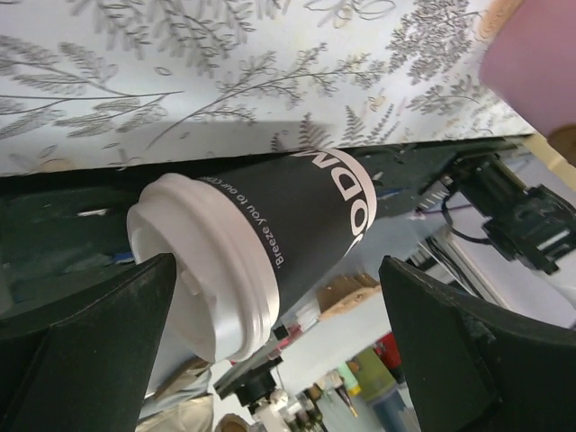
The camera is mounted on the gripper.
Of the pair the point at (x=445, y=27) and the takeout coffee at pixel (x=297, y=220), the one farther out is the point at (x=445, y=27).
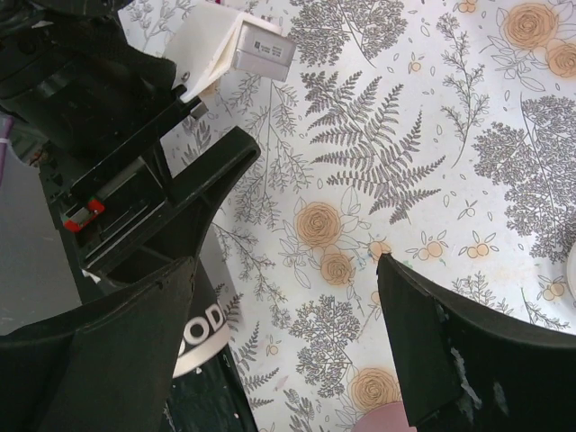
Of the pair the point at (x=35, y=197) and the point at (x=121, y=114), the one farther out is the point at (x=35, y=197).
